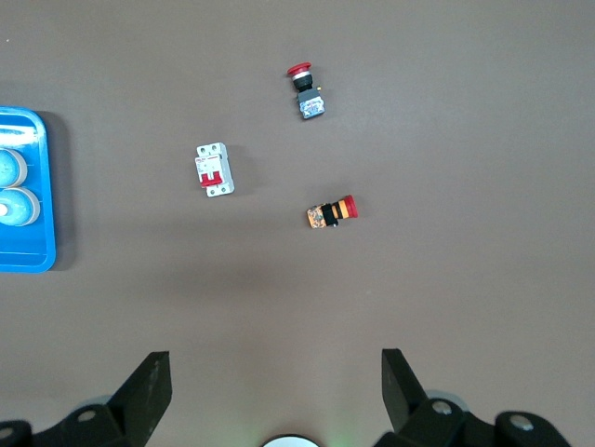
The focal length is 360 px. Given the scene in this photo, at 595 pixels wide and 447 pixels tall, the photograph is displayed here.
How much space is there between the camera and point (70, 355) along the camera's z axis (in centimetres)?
64.9

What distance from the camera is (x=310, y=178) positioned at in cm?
58.8

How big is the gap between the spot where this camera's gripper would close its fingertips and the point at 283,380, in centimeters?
53.9

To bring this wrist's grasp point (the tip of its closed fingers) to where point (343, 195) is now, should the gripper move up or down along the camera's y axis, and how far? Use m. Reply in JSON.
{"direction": "up", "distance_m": 0.109}

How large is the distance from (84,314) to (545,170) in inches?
32.42

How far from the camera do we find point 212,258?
24.17 inches

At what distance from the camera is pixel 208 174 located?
1.715 feet

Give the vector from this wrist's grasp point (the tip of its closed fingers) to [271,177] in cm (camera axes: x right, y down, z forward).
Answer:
(-3.4, -13.7, 42.5)

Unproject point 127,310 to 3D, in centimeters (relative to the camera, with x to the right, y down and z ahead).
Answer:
(-30.4, 15.1, 63.2)

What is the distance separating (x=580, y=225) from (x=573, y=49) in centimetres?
27.9

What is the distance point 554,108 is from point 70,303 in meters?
0.87

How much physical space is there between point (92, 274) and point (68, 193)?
0.470ft

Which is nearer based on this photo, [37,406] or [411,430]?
[411,430]

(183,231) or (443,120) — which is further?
(183,231)

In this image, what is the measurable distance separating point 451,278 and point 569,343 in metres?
0.25

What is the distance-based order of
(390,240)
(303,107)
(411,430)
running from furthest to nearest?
(390,240), (303,107), (411,430)

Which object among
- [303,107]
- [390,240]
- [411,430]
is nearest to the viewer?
[411,430]

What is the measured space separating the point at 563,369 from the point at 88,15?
3.261ft

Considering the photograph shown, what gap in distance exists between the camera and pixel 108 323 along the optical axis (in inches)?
25.09

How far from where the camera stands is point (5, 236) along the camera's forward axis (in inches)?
23.88

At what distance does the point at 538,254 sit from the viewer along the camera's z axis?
1.989ft

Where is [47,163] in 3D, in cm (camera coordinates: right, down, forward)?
(-39.5, -9.6, 55.9)

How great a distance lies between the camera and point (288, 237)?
60.6 cm

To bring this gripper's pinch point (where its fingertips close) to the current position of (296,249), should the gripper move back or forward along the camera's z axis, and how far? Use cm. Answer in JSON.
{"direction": "forward", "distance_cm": 44.6}

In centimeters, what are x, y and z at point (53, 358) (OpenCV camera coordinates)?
(-45.0, 24.3, 65.1)

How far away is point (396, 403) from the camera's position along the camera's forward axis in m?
0.13
